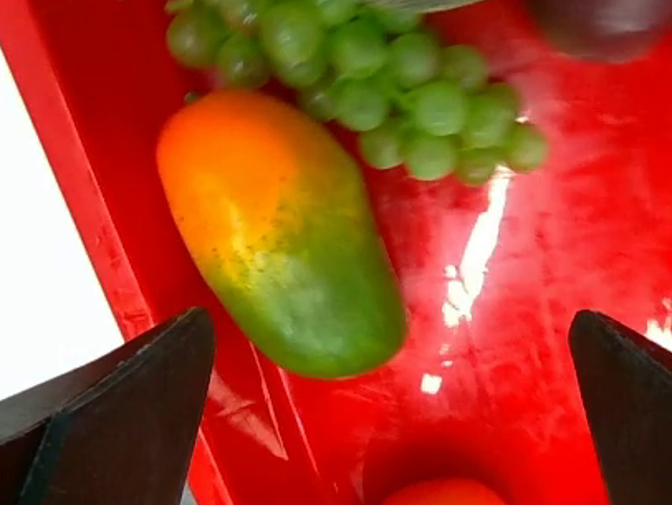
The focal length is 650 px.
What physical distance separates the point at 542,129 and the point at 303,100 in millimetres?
95

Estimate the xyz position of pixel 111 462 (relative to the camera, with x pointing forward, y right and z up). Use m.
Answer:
(0.102, -0.034, -0.032)

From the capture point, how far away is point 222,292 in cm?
22.1

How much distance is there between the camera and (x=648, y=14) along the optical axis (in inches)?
7.42

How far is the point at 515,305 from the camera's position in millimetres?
271

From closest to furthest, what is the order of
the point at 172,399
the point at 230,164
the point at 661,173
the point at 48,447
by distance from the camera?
the point at 48,447 < the point at 172,399 < the point at 230,164 < the point at 661,173

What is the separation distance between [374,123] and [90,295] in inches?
5.93

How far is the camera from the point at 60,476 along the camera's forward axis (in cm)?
8.7

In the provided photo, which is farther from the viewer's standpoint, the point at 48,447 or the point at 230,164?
the point at 230,164

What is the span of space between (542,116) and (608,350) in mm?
146

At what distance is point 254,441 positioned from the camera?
0.26 m

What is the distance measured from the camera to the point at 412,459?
29.7 centimetres

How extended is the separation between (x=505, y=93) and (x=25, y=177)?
0.638 feet

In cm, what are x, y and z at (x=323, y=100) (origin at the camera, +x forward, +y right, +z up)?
(22.2, -0.4, 5.2)

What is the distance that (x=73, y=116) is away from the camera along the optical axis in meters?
0.19

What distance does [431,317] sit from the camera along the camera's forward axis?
27.5 centimetres

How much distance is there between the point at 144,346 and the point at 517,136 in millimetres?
160

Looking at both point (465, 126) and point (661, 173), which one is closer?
point (465, 126)

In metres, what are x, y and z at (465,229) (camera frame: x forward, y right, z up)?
(0.263, 0.054, 0.010)

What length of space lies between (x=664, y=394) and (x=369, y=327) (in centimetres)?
13.9

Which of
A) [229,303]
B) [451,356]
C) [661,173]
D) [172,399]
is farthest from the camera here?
[451,356]

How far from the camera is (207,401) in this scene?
22.5 cm

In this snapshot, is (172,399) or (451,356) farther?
(451,356)
